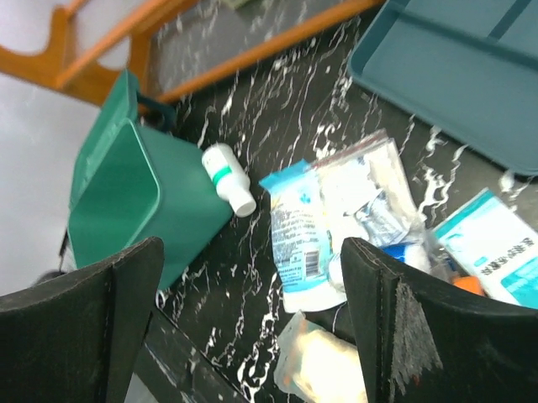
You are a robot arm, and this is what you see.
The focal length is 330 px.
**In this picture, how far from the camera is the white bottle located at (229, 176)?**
41.7 cm

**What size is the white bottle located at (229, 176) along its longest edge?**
10.7 cm

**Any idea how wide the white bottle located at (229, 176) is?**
4.1 cm

